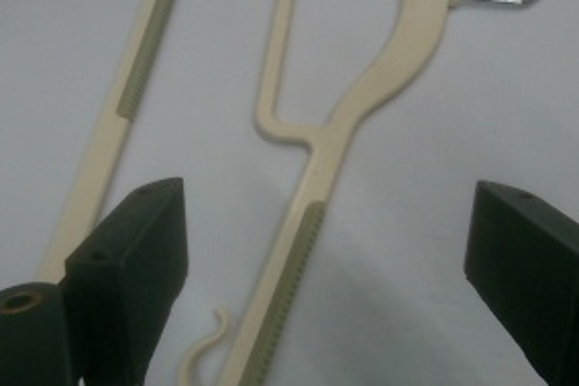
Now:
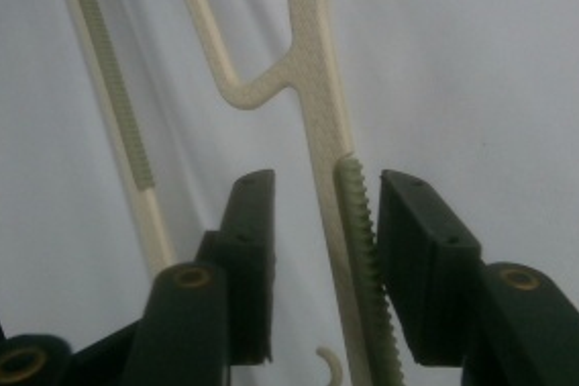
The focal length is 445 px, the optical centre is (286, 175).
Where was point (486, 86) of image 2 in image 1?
[473, 81]
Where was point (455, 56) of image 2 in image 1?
[432, 60]
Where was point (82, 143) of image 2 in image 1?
[46, 232]
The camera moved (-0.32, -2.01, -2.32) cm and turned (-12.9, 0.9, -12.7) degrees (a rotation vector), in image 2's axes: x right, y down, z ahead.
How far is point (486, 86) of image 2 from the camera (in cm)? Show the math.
Same point in image 1: (473, 81)
Lens distortion: small
Without the rotation = (473, 81) rotated by (12.9, -0.9, 12.7) degrees = (505, 18)
Parallax in y = 18 - 86 = -68 px
Pixels from centre = 18 - 175 = -157 px
Depth = (focal length * move down - pixels from centre * move ahead) / parallax = (445 * (-2.01) - (-157) * (-2.32)) / (-68) = (-894.45 - 364.24) / (-68) = -1258.69 / (-68) = 18.5 cm
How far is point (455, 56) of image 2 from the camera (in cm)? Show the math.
Same point in image 1: (432, 60)
Lens distortion: small
Without the rotation = (432, 60) rotated by (12.9, -0.9, 12.7) degrees = (471, -15)
Parallax in y = -15 - 56 = -71 px
Pixels from centre = -15 - 175 = -190 px
Depth = (focal length * move down - pixels from centre * move ahead) / parallax = (445 * (-2.01) - (-190) * (-2.32)) / (-71) = (-894.45 - 440.8) / (-71) = -1335.25 / (-71) = 18.8 cm
